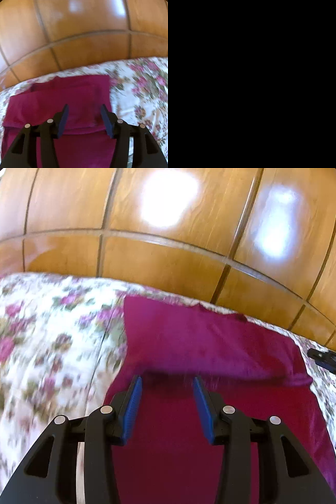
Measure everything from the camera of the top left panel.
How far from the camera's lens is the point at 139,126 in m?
0.062

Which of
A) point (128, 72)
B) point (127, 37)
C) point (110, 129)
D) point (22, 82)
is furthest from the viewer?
point (22, 82)

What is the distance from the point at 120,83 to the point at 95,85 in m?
0.085

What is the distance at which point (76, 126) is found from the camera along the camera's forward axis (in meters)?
0.154

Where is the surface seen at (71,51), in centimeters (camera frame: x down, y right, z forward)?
(-15.4, -5.9, 35.7)

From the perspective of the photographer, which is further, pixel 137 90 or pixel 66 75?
pixel 66 75

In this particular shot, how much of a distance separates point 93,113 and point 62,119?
0.098 metres

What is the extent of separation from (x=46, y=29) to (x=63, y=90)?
0.295m

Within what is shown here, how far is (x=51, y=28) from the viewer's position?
271mm

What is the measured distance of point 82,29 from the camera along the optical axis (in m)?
0.283

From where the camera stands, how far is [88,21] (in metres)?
0.260

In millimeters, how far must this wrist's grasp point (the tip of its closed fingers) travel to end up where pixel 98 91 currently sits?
86

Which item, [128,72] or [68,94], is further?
[128,72]

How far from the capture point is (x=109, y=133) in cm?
7.0

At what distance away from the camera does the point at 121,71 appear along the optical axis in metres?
0.266

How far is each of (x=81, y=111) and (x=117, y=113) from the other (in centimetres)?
8.8

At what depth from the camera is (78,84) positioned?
230 millimetres

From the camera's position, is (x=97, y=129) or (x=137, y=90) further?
(x=137, y=90)

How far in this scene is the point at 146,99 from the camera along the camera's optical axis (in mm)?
172

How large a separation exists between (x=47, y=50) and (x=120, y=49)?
0.366 metres

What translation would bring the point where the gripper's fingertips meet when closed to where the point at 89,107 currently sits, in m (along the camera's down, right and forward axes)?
(0.014, 0.011, 0.049)

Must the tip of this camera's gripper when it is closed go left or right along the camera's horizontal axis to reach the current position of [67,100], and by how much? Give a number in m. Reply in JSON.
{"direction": "left", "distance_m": 0.042}

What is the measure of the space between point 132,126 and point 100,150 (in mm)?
95

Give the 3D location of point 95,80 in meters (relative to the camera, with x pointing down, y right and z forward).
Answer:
(-0.011, 0.033, 0.227)

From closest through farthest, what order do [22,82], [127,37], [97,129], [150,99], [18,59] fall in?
[97,129] → [150,99] → [127,37] → [18,59] → [22,82]

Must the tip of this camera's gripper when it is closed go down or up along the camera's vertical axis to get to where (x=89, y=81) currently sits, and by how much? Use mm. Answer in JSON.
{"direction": "up", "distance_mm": 48}

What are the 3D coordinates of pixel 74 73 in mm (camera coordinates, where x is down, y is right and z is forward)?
(-41, -36, 312)
